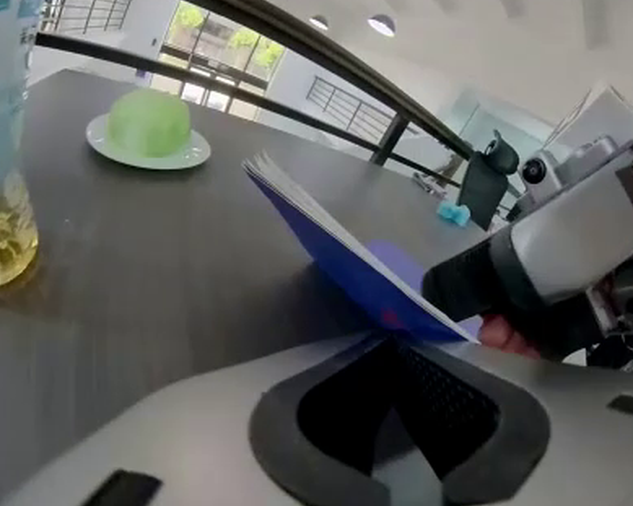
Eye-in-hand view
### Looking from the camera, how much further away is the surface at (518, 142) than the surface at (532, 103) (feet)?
3.5 ft.

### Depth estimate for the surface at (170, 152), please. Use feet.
0.9 ft.

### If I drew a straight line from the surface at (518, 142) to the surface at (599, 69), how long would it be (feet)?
6.8 ft.

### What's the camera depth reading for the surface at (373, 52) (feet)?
15.7 ft.

